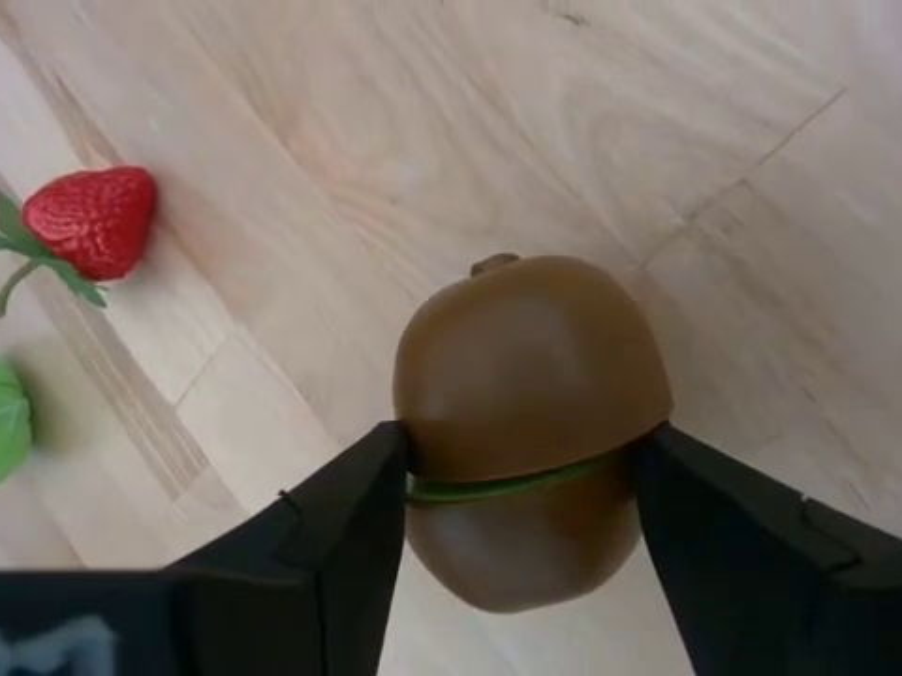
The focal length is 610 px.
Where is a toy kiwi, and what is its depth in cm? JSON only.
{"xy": [530, 378], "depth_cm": 10.0}
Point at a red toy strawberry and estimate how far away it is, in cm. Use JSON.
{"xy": [79, 228], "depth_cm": 16.4}
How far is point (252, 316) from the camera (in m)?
0.177
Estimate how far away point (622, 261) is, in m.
0.133
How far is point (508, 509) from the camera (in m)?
0.100
